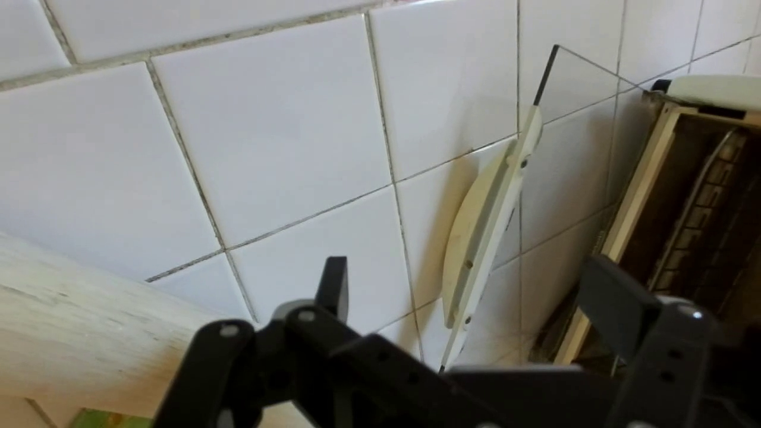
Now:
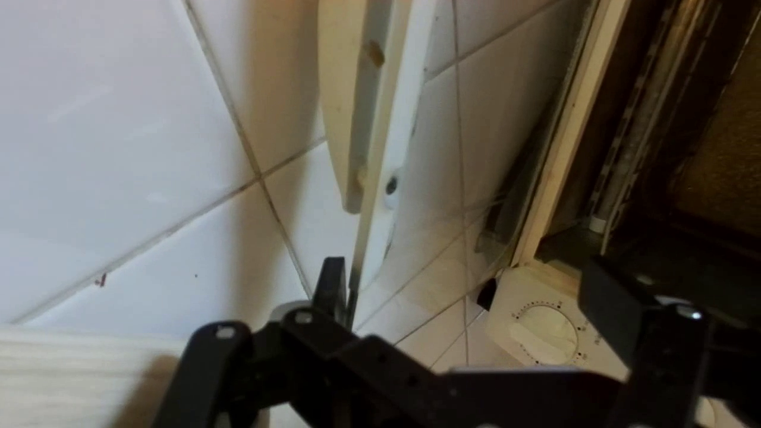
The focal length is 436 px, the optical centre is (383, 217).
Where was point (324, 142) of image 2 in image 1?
[441, 297]
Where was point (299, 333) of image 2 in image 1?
on the gripper
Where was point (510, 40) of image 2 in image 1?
[556, 240]
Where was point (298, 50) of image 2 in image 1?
[441, 259]
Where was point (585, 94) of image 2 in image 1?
hidden
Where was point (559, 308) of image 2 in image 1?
hidden
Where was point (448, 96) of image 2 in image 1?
[514, 271]
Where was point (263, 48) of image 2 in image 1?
[427, 260]
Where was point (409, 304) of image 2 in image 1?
hidden
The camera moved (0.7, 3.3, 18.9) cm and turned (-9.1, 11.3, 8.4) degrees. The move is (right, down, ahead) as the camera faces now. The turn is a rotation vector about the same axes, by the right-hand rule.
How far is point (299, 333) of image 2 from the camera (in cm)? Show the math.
In image 1: it moves with the camera, so can't triangulate
Depth ~ 10.8 cm
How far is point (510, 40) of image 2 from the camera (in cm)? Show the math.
In image 1: (556, 240)
Lens distortion: small
Without the rotation = (556, 240) rotated by (9.1, -11.3, -8.4) degrees = (460, 153)
Disparity in y = 153 - 40 = 113 px
Pixels from centre = 153 - 217 = -64 px
Depth = (focal length * move down - pixels from centre * move ahead) / disparity = (436 * 3.3 - (-64) * 18.9) / 113 = (1438.8 - (-1209.6)) / 113 = 2648.4 / 113 = 23.4 cm
